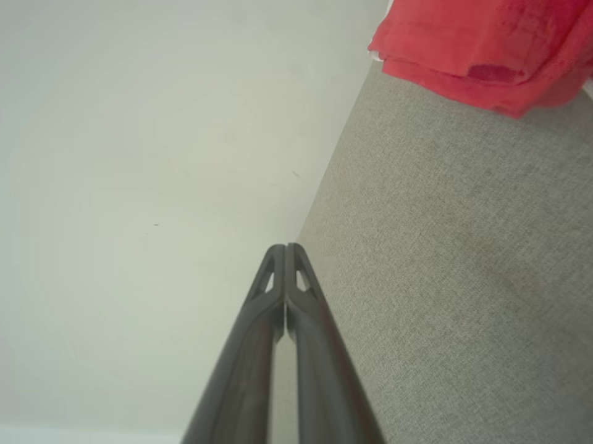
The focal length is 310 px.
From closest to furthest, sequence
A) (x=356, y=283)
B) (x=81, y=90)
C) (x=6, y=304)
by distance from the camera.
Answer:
1. (x=356, y=283)
2. (x=81, y=90)
3. (x=6, y=304)

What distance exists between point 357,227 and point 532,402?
0.208 meters

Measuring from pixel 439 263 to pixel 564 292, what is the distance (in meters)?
0.074

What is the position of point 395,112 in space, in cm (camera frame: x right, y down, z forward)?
(9.7, -10.6, 30.1)

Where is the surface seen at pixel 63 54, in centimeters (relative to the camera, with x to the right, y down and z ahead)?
(-30.1, -21.7, 39.7)

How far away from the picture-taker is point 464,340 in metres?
0.166

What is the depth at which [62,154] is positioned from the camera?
44.0 cm

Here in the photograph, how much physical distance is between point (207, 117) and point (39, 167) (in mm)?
256

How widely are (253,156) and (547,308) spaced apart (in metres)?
0.437

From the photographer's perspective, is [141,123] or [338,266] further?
[141,123]

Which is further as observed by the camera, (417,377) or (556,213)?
(417,377)

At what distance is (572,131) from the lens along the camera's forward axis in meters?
0.143

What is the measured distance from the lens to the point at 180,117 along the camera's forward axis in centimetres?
45.7

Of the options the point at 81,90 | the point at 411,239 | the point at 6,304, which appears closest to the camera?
the point at 411,239

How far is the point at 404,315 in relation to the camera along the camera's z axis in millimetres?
214

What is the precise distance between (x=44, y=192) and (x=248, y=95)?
13.44 inches

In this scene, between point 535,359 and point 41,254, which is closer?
point 535,359

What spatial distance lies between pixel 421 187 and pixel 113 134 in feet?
1.408

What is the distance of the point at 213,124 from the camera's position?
0.470 metres

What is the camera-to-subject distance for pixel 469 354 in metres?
0.161

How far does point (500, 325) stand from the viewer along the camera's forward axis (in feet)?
0.495

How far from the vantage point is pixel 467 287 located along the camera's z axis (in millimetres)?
174

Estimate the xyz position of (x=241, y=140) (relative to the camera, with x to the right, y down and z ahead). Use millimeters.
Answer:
(-86, -128, 487)
